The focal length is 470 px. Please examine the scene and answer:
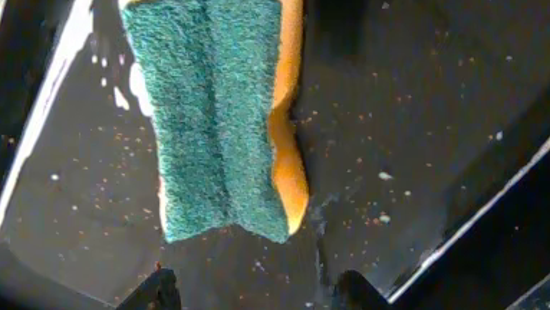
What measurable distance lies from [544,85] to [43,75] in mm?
185

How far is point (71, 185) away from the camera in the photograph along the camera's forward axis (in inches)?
7.87

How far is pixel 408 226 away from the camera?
0.665 feet

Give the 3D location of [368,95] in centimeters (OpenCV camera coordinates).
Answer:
(3.4, -2.2, 17.3)

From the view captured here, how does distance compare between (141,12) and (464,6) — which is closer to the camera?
(141,12)

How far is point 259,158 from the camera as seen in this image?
0.148 metres

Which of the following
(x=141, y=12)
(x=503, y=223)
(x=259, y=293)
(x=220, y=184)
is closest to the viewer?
(x=141, y=12)

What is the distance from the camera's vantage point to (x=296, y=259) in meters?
0.215

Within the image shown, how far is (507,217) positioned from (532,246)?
1.5 centimetres

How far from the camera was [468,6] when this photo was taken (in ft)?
0.512

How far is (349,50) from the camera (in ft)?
0.542

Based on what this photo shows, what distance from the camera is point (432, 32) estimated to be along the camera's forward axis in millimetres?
161

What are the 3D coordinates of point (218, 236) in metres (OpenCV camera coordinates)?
(-0.025, 0.036, 0.210)

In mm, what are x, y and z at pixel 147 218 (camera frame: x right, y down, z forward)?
(-57, 28, 207)

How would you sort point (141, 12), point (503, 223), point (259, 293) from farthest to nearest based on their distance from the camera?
point (259, 293) > point (503, 223) > point (141, 12)

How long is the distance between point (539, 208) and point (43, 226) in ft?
0.683

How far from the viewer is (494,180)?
0.622 ft

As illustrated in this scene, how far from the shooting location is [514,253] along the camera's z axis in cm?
18.1

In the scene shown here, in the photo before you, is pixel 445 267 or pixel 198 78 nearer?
pixel 198 78

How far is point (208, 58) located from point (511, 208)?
0.442ft

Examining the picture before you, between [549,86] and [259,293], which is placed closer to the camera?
[549,86]

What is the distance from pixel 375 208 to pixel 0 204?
6.53 inches

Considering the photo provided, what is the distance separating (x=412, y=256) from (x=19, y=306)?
199 millimetres
